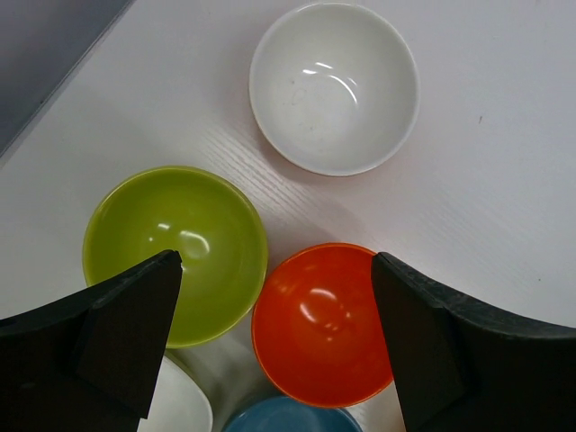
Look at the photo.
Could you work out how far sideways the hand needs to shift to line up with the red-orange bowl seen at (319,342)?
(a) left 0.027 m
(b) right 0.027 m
b

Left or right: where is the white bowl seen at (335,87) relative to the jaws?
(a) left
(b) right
b

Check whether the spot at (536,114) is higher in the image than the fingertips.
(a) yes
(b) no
a

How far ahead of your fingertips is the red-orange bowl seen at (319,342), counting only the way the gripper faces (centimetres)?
1.4 cm

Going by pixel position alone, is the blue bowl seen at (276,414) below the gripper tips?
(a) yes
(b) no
a

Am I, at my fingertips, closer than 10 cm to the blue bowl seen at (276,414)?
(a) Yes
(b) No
b

